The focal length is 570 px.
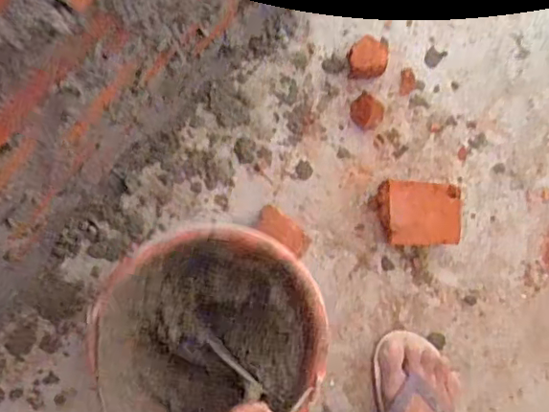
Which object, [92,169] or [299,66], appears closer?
[92,169]

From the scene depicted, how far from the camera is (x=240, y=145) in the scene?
28.79 inches

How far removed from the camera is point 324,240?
2.419 feet

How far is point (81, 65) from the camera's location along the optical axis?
41.1 cm

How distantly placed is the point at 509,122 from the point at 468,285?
22.0 cm

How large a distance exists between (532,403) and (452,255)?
9.01 inches

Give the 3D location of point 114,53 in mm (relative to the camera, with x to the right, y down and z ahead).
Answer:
(-126, -121, 450)

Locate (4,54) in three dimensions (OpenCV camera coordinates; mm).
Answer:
(-145, -82, 309)

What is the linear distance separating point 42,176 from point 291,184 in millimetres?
318

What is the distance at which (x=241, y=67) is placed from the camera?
0.72m

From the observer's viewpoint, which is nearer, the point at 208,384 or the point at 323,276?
the point at 208,384

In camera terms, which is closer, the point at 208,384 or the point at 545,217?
the point at 208,384

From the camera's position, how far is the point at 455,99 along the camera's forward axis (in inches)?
28.69

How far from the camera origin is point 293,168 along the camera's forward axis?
73.2 centimetres

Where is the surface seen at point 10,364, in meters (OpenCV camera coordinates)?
(-0.337, 0.202, 0.733)

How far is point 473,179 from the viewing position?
733 millimetres

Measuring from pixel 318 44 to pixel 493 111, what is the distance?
0.802 feet

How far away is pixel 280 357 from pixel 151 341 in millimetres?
146

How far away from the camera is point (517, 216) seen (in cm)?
73.5

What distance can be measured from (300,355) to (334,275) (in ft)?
0.52

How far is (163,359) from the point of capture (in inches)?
25.01
